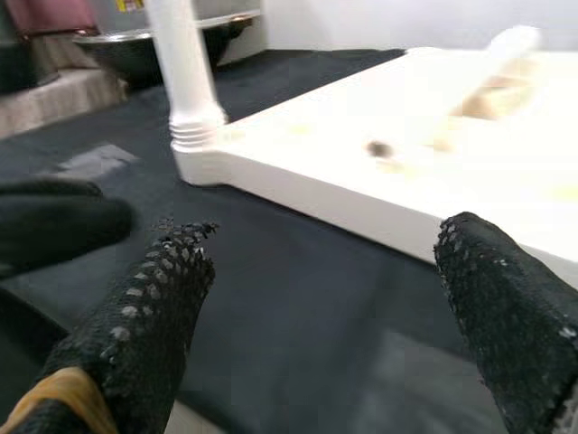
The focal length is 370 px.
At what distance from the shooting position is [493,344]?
73 mm

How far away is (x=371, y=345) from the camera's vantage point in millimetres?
187

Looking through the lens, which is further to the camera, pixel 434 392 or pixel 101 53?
pixel 101 53

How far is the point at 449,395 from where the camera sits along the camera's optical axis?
0.162 m

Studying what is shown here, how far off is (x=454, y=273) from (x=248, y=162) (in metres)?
0.244

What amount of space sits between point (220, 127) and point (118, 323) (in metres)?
0.301

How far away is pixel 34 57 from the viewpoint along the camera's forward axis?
79.1 cm

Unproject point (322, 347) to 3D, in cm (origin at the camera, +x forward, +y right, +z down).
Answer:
(18.8, 1.7, 7.0)

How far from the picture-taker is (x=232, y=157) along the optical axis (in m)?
0.326

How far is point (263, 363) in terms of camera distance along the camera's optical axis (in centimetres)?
18.3

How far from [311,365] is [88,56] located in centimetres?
92.8

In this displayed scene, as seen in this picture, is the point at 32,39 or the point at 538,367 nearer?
the point at 538,367

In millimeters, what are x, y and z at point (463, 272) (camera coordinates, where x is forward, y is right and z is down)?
(84, 40, 14)

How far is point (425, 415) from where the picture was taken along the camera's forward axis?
0.509 ft

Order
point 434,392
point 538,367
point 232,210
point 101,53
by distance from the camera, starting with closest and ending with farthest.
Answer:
point 538,367, point 434,392, point 232,210, point 101,53

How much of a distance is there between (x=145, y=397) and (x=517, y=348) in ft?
0.219

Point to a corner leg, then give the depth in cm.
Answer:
(184, 67), 30.4 cm

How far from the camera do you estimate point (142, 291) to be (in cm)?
6.8
